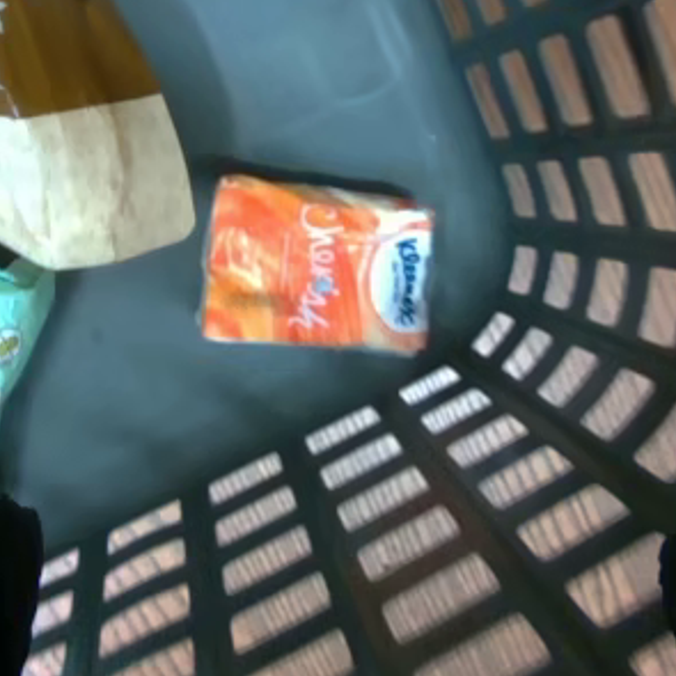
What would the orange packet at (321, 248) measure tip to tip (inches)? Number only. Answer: 3
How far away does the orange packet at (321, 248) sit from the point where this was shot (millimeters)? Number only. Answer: 238
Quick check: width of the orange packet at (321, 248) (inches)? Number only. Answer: 2
